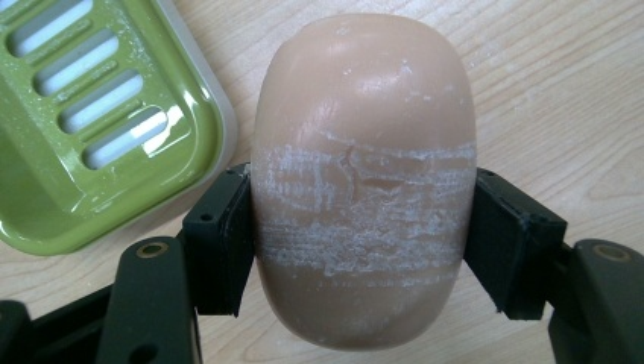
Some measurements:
**Question:** Which object, the spot at (374, 213) or the spot at (460, 34), has more distance to the camera? Reply in plain English.
**Answer:** That would be the spot at (460, 34).

**Question:** Determine whether the spot at (546, 49) is positioned farther from the camera than the spot at (345, 282).
**Answer:** yes

**Question:** How far is it from the green slotted soap dish at (91, 114) over to the spot at (330, 141)? Reply in plain English.
**Answer:** About 121 mm apart.

**Question:** Length of the straight line joining the spot at (532, 169) and the spot at (460, 34)? Reply in plain English.
**Answer:** About 63 mm.

**Question:** How distant is the spot at (546, 49) from the spot at (345, 282)? Reply in plain English.
**Answer:** About 125 mm.

**Question:** Please report the distance between the lens and the green slotted soap dish at (91, 114). Reply in plain English.
**Answer:** Close to 137 mm.

**Question:** I need to know if the spot at (330, 141) is closer than 50 mm to the camera.
**Answer:** no

**Question:** how far away is the spot at (29, 91) from the camera in this shot
Reply in plain English.
**Answer:** Estimated at 135 mm.

